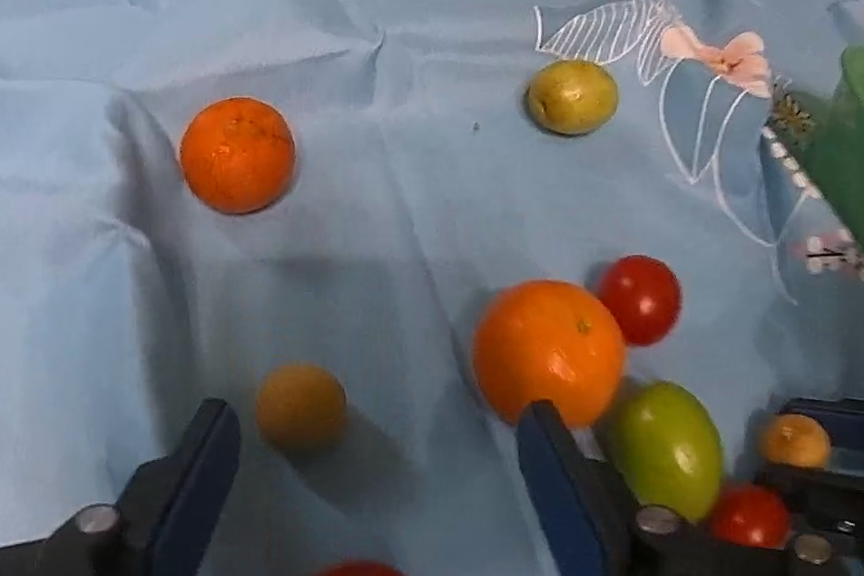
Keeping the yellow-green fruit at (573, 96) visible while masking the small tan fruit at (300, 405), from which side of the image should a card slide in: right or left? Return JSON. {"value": "left"}
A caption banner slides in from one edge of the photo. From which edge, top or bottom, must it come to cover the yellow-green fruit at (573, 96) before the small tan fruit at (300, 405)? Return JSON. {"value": "top"}
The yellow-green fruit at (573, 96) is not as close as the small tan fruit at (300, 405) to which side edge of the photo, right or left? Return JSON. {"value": "left"}
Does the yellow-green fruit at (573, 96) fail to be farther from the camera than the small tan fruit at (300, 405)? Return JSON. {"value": "no"}
